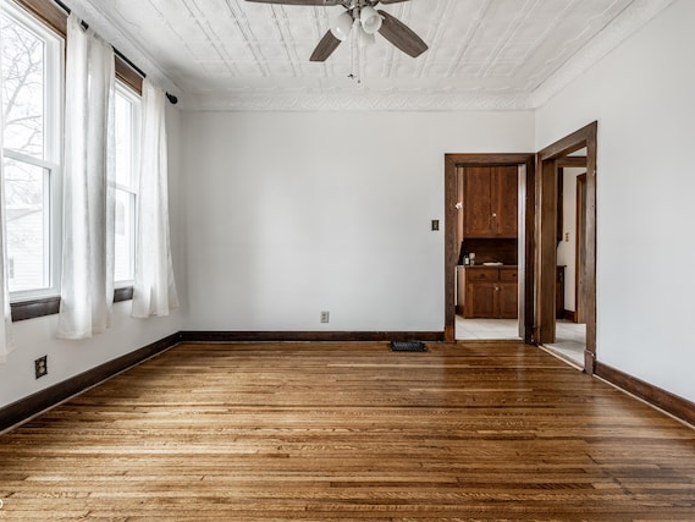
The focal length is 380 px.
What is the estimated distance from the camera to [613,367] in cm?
284

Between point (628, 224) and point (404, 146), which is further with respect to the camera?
point (404, 146)

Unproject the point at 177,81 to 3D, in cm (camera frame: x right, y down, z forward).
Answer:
(-174, -185, 392)

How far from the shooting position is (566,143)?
352 cm

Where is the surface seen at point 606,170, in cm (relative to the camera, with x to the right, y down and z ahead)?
(206, -72, 293)

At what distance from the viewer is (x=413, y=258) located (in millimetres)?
4236

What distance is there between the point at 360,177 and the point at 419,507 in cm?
337

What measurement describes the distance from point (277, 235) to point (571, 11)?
326 centimetres

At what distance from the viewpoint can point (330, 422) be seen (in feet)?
7.27

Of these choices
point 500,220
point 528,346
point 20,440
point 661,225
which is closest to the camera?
point 20,440

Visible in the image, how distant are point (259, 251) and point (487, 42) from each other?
3.00m

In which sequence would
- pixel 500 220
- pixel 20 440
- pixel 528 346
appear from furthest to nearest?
pixel 500 220
pixel 528 346
pixel 20 440

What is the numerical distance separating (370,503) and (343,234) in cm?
304

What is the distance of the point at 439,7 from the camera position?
2.64 metres

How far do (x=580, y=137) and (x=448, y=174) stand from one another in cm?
132

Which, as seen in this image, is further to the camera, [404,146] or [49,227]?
[404,146]

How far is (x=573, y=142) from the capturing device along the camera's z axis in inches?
134

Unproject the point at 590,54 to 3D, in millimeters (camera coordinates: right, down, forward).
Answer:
(2033, -1725, 3082)

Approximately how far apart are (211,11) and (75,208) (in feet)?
5.53

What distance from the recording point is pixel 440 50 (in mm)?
3224

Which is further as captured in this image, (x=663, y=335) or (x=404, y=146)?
(x=404, y=146)

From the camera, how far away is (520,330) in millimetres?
4317

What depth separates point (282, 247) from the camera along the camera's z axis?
4.28 meters
